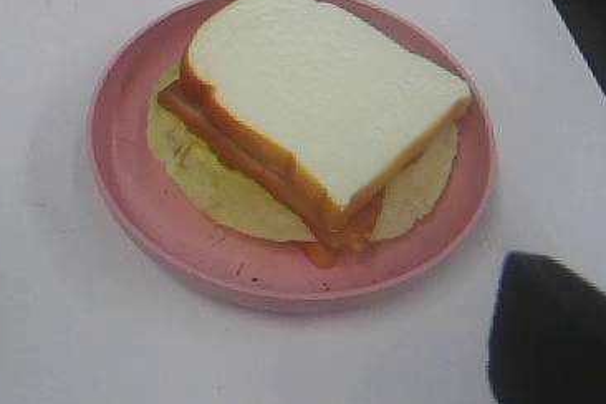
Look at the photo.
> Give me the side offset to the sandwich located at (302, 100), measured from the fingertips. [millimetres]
right: 37 millimetres
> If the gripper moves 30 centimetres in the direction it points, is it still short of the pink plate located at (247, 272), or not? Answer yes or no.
no
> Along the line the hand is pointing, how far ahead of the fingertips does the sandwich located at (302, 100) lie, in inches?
~10.9 inches
